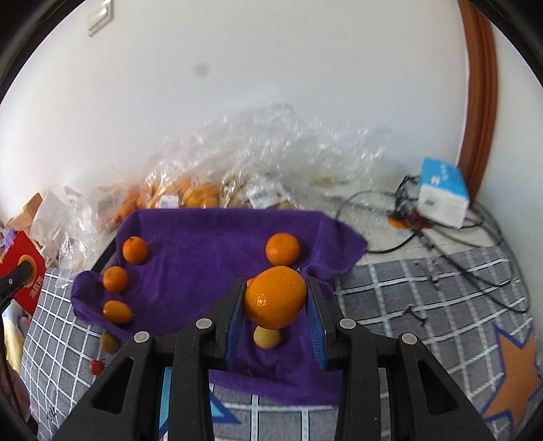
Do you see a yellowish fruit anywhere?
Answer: yes
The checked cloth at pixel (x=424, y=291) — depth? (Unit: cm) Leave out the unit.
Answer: 18.4
